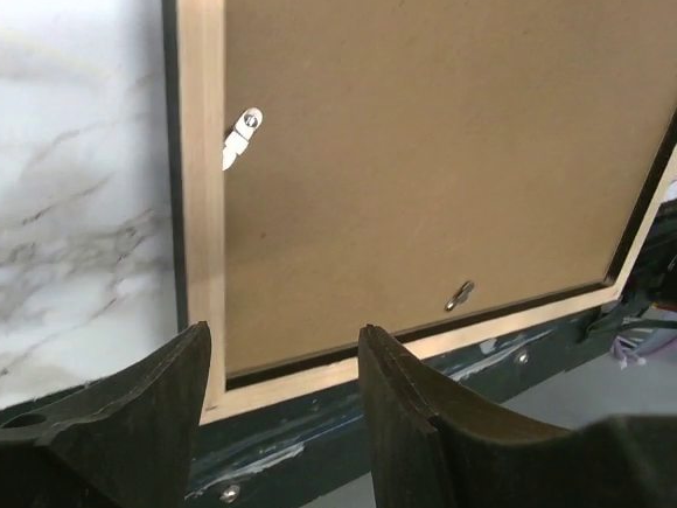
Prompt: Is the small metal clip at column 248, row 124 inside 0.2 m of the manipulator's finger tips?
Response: Yes

